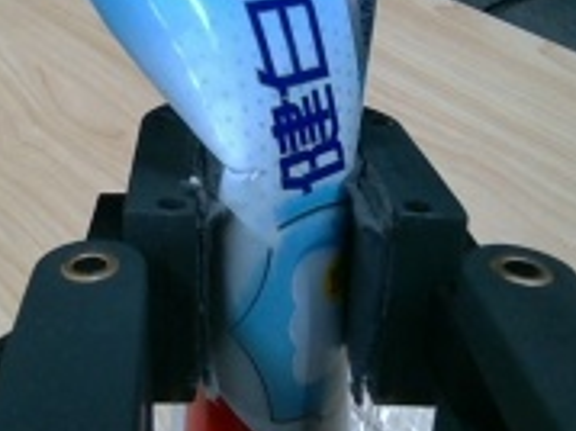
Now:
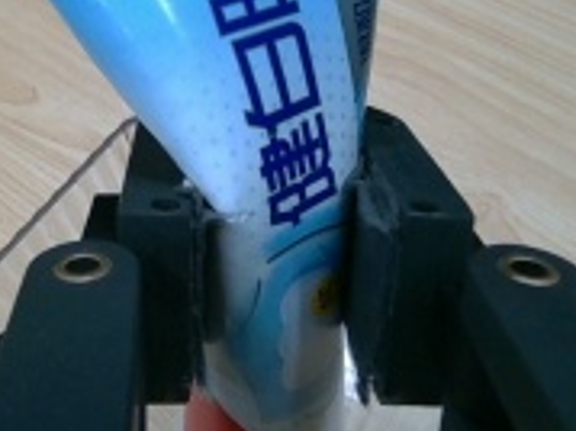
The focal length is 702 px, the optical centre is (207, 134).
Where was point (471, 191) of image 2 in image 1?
hidden
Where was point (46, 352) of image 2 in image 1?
on the gripper
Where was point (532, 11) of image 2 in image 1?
out of view
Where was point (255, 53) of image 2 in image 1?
moved
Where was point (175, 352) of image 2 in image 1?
on the gripper
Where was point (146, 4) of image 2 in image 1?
moved
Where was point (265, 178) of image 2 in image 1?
moved
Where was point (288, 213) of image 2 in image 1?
moved
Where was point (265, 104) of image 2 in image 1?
moved
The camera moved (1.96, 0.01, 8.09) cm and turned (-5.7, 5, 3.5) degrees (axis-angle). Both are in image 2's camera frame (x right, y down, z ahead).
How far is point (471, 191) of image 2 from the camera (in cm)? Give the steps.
Match in image 1: hidden, so can't triangulate
Estimated depth ≈ 28.0 cm
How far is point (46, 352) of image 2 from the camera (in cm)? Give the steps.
Match in image 1: it moves with the camera, so can't triangulate
Estimated depth ≈ 6.0 cm
